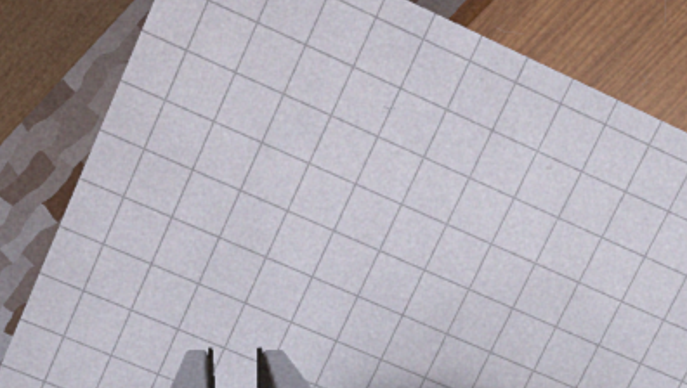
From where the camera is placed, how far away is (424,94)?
24.4 cm

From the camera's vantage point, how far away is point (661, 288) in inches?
11.48

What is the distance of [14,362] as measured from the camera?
7.93 inches

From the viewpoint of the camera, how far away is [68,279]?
20.5 cm

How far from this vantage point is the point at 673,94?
28.1cm

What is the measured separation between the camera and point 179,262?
0.22m

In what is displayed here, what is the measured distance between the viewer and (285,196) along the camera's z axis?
231mm

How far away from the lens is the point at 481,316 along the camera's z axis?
26.6cm
